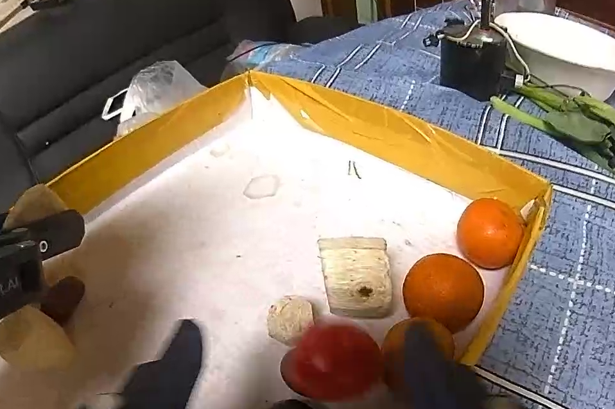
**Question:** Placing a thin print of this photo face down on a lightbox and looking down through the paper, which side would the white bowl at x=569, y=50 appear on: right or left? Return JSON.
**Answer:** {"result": "left"}

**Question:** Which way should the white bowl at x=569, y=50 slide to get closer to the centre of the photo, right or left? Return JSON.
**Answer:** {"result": "left"}

